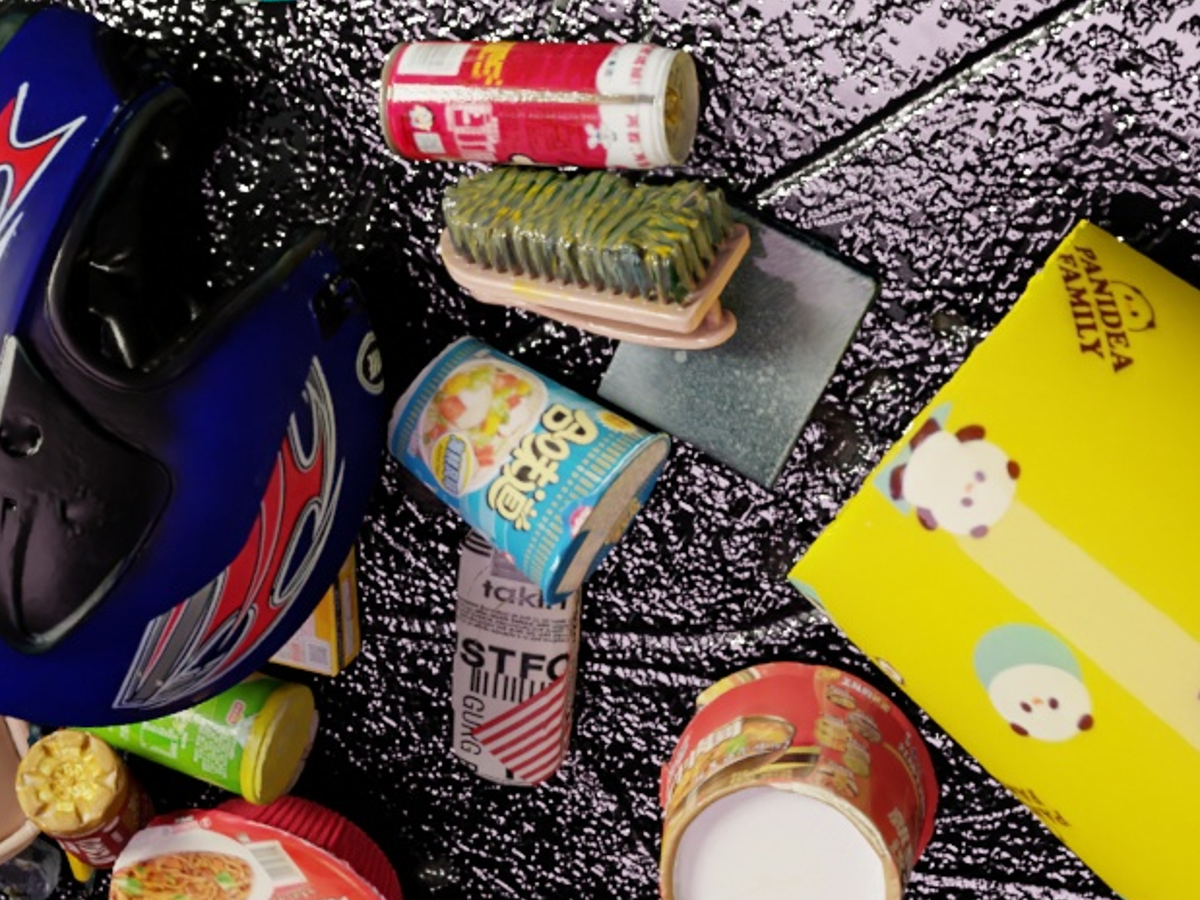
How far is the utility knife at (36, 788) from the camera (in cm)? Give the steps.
Opposite edges: (36, 740), (91, 879)
True size across the line of sight ≈ 9.2 cm
Size in the image = √((91 − 36)² + (879 − 740)²) = 149 px
Focal length ≈ 1780 px
Depth = focal length × true size ÷ size in the image = 1780 × 9.2 ÷ 149 = 109.9 cm
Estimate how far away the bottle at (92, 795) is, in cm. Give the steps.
Opposite edges: (35, 742), (126, 846)
True size across the line of sight ≈ 8.0 cm
Size in the image = √((126 − 35)² + (846 − 742)²) = 138 px
Depth = focal length × true size ÷ size in the image = 1780 × 8.0 ÷ 138 = 103.2 cm
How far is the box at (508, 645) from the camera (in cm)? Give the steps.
Opposite edges: (506, 556), (493, 783)
True size across the line of sight ≈ 11.8 cm
Size in the image = √((506 − 493)² + (783 − 556)²) = 227 px
Depth = focal length × true size ÷ size in the image = 1780 × 11.8 ÷ 227 = 92.5 cm
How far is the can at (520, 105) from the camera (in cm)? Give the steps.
Opposite edges: (379, 103), (699, 107)
True size across the line of sight ≈ 14.1 cm
Size in the image = √((699 − 379)² + (107 − 103)²) = 320 px
Depth = focal length × true size ÷ size in the image = 1780 × 14.1 ÷ 320 = 78.4 cm
